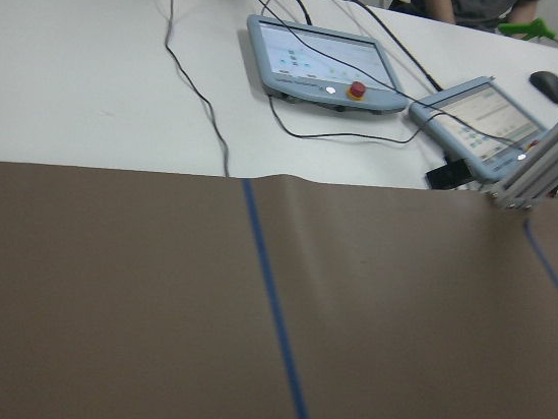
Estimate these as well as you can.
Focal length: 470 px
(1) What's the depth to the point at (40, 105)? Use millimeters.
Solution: The camera is 664 mm from the point at (40, 105).
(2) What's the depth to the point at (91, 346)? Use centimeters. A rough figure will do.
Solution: Estimated at 39 cm.
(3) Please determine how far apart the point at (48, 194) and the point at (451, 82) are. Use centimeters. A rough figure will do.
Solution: About 93 cm, straight-line.
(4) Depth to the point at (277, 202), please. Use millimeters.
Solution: I'd say 552 mm.
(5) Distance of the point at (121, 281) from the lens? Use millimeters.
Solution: The camera is 433 mm from the point at (121, 281).
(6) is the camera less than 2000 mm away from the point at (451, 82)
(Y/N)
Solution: Y.
